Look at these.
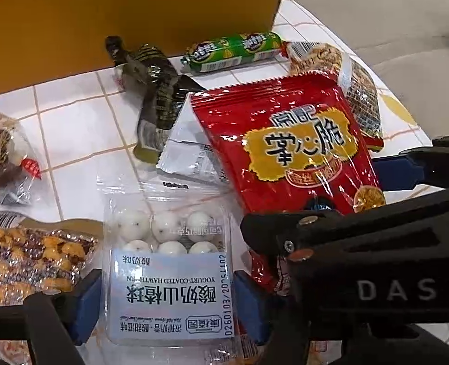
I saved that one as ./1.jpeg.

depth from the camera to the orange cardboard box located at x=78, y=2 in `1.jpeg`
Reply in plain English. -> Estimated at 17.8 centimeters.
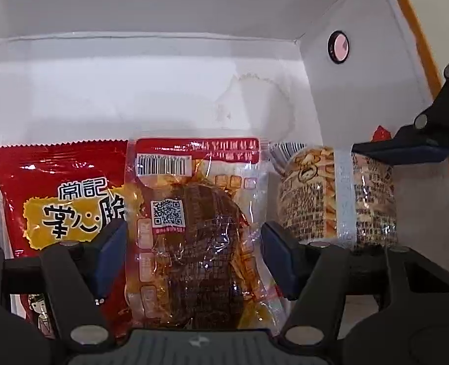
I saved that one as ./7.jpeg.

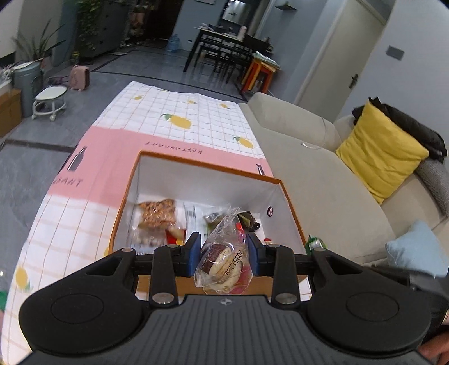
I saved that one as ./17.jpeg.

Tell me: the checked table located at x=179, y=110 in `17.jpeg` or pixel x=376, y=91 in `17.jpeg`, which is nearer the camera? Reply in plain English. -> The checked table located at x=179, y=110 in `17.jpeg`, it seems.
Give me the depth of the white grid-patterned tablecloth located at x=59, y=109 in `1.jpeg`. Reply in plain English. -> That's 21.0 centimeters.
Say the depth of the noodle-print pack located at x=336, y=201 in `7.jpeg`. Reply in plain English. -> 16.0 centimeters from the camera.
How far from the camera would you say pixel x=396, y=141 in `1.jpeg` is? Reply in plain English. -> The depth is 26.1 centimeters.
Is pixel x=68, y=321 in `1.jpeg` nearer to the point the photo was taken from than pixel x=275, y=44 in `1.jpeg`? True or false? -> true
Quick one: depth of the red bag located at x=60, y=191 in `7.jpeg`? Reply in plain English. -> The red bag located at x=60, y=191 in `7.jpeg` sits about 17.3 centimeters away.
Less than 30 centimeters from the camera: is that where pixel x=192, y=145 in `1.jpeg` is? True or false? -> true
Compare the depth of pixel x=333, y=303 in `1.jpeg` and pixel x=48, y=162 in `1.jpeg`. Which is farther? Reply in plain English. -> It's pixel x=48, y=162 in `1.jpeg`.
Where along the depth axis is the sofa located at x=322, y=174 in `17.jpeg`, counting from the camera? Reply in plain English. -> Approximately 79.7 centimeters.
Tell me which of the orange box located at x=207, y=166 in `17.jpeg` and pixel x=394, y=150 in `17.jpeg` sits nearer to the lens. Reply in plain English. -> Closer: the orange box located at x=207, y=166 in `17.jpeg`
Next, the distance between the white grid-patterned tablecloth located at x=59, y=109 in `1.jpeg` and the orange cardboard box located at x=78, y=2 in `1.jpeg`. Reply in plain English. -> ~7.3 centimeters
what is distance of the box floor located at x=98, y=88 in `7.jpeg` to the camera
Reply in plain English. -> Roughly 21.5 centimeters.
